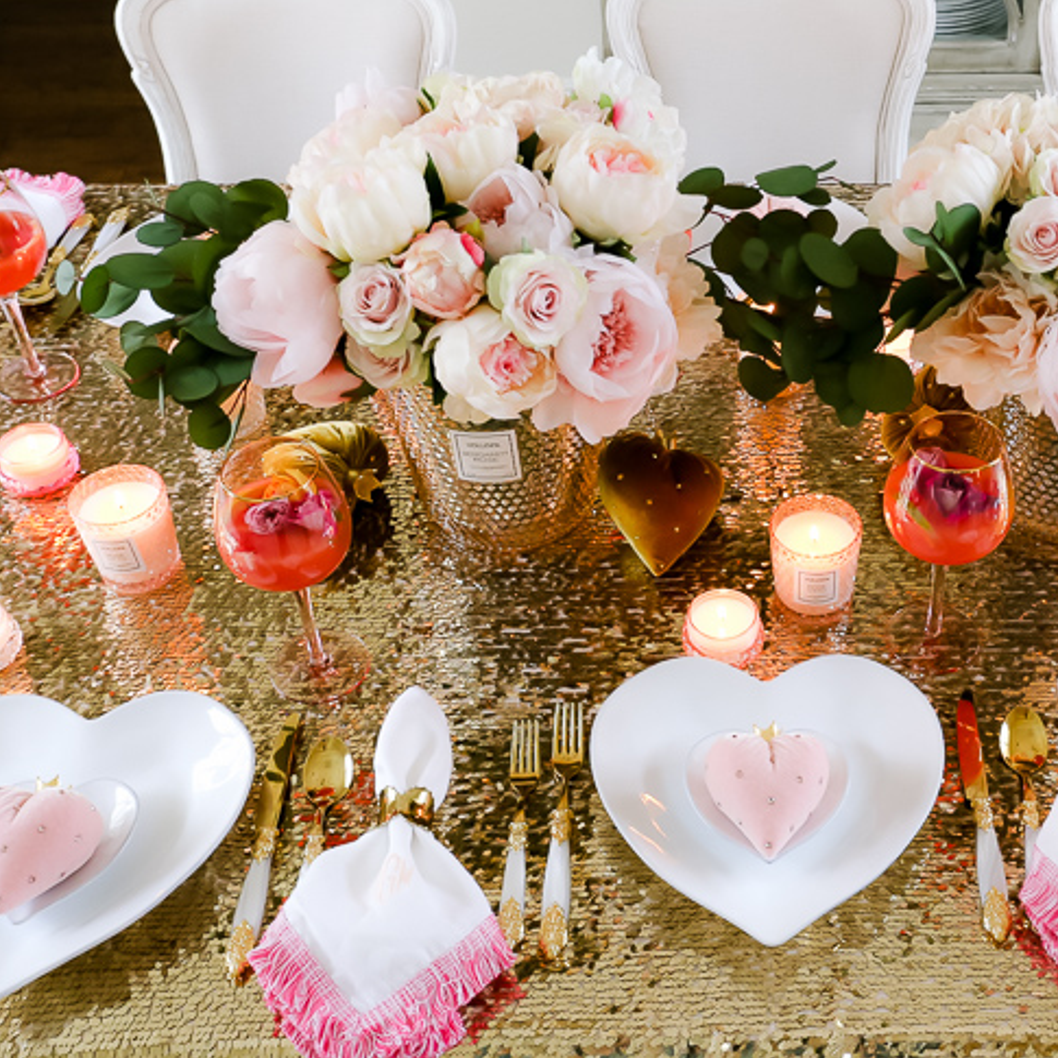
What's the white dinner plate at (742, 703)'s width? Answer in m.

0.27

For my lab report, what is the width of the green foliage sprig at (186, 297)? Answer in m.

0.20

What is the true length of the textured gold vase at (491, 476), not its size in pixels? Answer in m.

0.20

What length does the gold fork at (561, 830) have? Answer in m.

0.20

